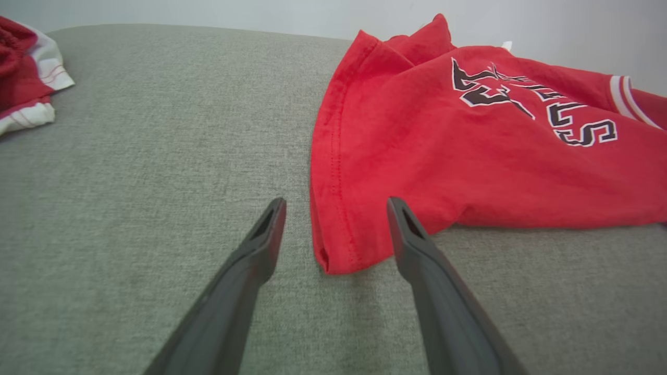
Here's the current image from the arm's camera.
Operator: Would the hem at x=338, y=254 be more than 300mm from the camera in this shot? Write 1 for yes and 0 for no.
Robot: 0
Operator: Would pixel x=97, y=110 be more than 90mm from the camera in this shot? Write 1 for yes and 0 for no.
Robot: 1
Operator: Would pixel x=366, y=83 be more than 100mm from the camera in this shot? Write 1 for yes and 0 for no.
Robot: 1
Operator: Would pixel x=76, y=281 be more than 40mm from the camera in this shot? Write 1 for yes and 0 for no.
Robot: 1
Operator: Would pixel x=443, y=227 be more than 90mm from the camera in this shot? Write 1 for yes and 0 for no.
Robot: 1
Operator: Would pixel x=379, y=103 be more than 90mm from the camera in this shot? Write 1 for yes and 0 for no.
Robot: 1
